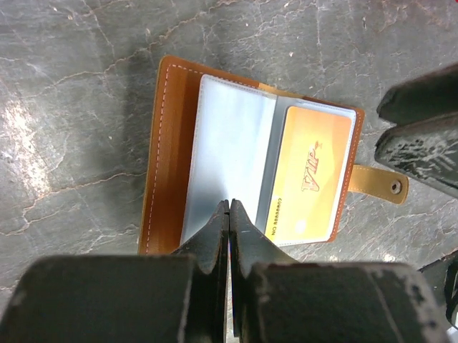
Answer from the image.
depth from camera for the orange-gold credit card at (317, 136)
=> That's 6.9 inches.
